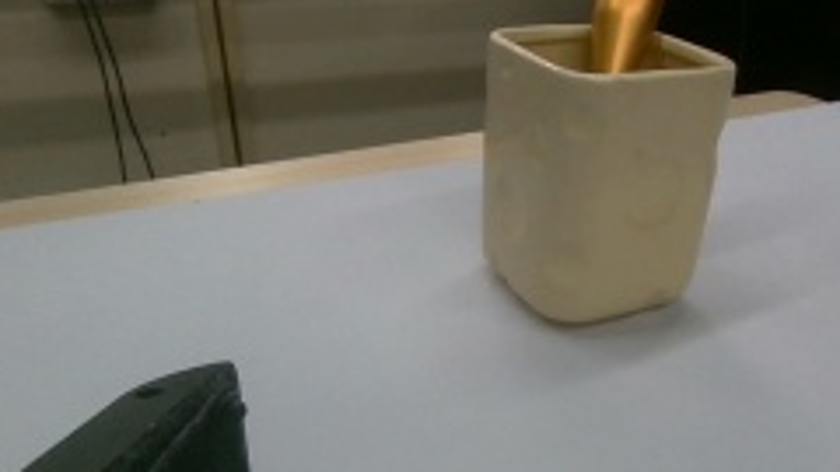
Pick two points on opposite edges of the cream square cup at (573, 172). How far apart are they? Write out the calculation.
Real size ≈ 9.5 cm
Edges: (486, 169), (713, 179)
Size in the image = √((713 − 486)² + (179 − 169)²) = 227 px
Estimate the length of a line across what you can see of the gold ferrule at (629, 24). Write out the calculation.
Real size ≈ 2.5 cm
Edges: (593, 19), (652, 28)
Size in the image = √((652 − 593)² + (28 − 19)²) = 60 px
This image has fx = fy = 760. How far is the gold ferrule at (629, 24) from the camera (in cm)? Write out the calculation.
Distance = focal length × real size ÷ size in the image = 760 × 2.5 ÷ 60 = 31.7 cm
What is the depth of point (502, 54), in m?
0.298
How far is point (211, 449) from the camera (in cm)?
8.2
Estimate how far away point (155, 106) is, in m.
1.329
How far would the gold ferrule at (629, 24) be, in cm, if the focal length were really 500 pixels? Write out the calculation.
Distance = focal length × real size ÷ size in the image = 500 × 2.5 ÷ 60 = 20.8 cm
